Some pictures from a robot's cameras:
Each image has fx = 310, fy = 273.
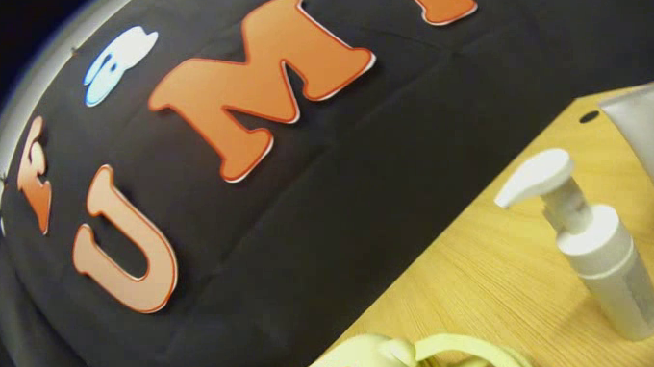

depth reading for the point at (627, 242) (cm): 11.1
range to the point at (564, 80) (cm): 49.9
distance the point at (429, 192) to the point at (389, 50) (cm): 36.0
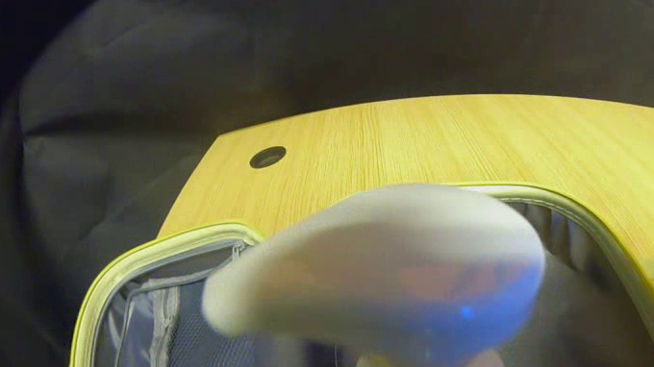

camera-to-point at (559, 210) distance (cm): 17.2
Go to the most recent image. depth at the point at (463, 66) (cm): 46.9
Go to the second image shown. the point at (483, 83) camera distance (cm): 48.8
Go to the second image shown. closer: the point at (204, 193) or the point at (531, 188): point at (531, 188)
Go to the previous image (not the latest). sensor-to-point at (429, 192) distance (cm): 61.5
